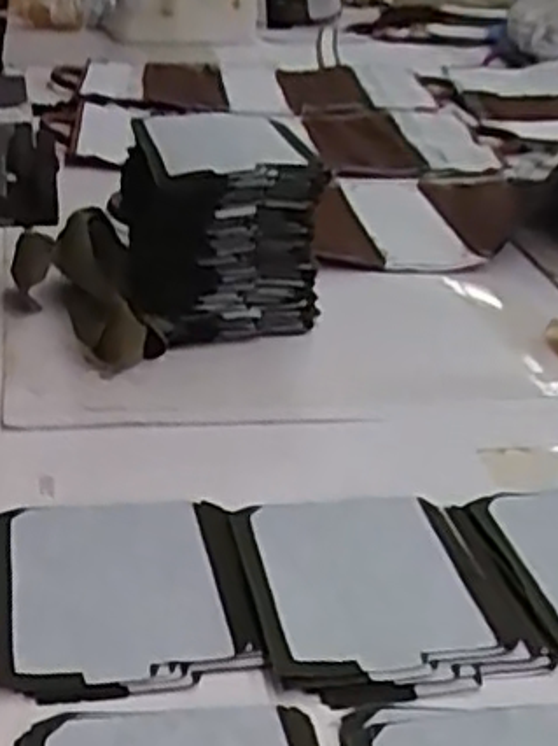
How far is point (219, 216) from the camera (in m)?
0.729
